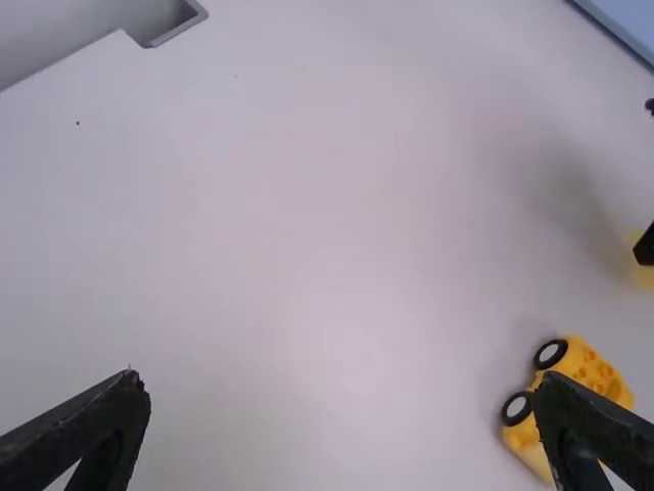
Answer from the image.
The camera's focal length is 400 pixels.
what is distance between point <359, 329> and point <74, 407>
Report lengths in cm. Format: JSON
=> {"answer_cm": 21.8}
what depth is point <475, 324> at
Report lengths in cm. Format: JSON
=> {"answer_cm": 29.7}
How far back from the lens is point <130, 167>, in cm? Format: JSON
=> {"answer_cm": 28.4}
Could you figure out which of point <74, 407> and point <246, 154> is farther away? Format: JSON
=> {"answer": "point <246, 154>"}
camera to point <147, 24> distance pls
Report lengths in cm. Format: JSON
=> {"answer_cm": 33.3}
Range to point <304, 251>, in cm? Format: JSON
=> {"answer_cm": 28.9}
